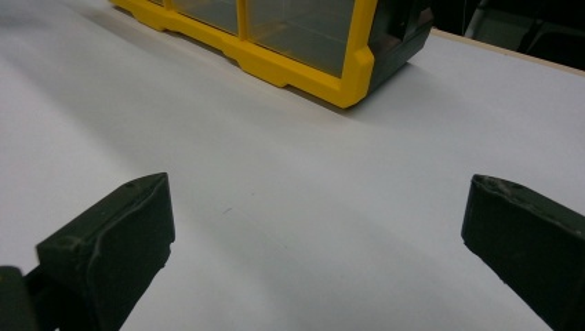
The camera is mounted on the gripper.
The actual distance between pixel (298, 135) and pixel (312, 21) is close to 3.6 inches.
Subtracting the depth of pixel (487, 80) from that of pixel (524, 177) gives -4.1 inches.
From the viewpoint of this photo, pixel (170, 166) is 7.9 inches away.
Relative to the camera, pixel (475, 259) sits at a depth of 6.4 inches.
